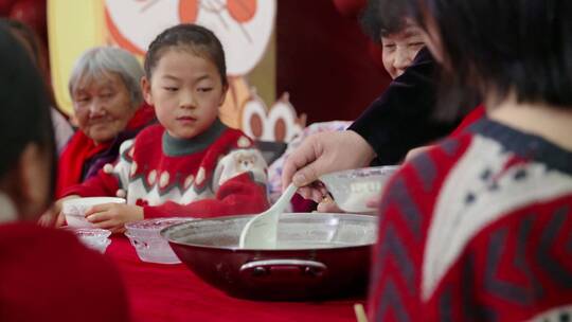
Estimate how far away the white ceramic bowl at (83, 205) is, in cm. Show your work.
Edges: (62, 203), (124, 203)
True size: about 9.3 cm
Size in the image = 124 - 62 = 62 px
Focal length: about 1440 px
Distance from the camera = focal length * true size / size in the image = 1440 * 9.3 / 62 = 216.0 cm
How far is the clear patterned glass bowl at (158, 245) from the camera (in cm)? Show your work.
Edges: (124, 234), (192, 219)
True size: about 9.5 cm
Size in the image = sqrt((192 - 124)^2 + (234 - 219)^2) = 70 px
Distance from the camera = focal length * true size / size in the image = 1440 * 9.5 / 70 = 195.4 cm
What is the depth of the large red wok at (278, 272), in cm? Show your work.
Edges: (160, 233), (375, 233)
True size: about 25.5 cm
Size in the image = 375 - 160 = 215 px
Distance from the camera = focal length * true size / size in the image = 1440 * 25.5 / 215 = 170.8 cm
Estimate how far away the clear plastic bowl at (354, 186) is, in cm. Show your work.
Edges: (320, 177), (398, 167)
True size: about 9.8 cm
Size in the image = sqrt((398 - 320)^2 + (177 - 167)^2) = 79 px
Distance from the camera = focal length * true size / size in the image = 1440 * 9.8 / 79 = 178.6 cm
